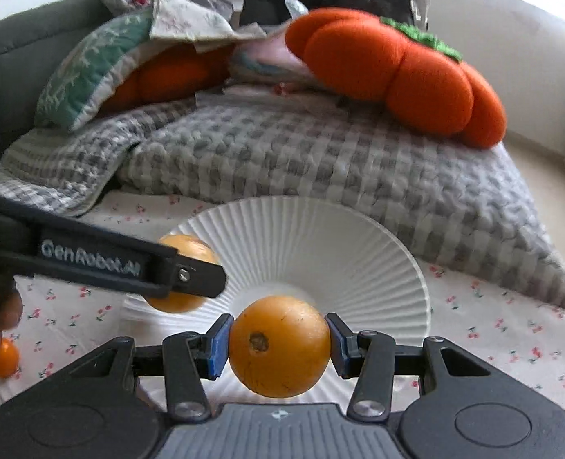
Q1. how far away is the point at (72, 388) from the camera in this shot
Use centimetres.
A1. 5.2 centimetres.

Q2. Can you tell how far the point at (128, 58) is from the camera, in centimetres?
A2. 41.9 centimetres.

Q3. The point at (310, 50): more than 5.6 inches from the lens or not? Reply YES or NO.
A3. YES.

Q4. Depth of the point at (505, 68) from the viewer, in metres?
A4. 1.413 metres.

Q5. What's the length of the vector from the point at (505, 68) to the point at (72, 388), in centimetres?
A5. 235.9 centimetres.

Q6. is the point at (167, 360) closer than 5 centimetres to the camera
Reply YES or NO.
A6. NO.

